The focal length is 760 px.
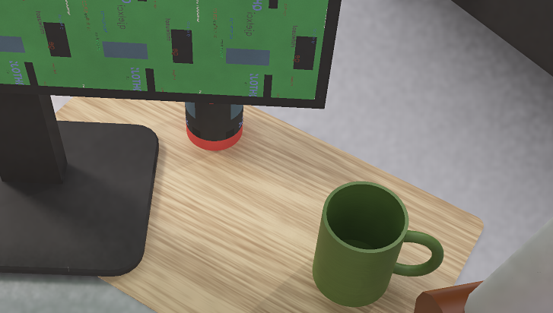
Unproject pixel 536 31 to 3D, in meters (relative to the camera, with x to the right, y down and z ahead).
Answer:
(0.327, -0.157, 0.952)

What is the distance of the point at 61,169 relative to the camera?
0.701 meters

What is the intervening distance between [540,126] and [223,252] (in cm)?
36.9

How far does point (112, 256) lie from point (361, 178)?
0.819 ft

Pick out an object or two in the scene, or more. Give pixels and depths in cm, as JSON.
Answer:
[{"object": "mug", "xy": [367, 229], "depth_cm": 67.6}]

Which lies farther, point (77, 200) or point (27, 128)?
point (77, 200)

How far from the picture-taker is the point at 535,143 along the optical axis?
2.588 ft

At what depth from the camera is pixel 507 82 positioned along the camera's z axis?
0.843 metres

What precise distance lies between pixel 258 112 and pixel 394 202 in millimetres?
219

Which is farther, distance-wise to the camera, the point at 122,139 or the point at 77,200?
the point at 122,139

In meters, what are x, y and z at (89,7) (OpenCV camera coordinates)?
(-0.130, -0.103, 0.530)

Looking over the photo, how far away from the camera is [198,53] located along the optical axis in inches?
22.15

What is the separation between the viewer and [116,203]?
2.293 ft

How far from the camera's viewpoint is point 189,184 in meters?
0.729

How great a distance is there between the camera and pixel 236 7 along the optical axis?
0.528 metres

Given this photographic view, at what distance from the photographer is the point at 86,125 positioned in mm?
755

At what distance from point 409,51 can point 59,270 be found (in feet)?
1.489
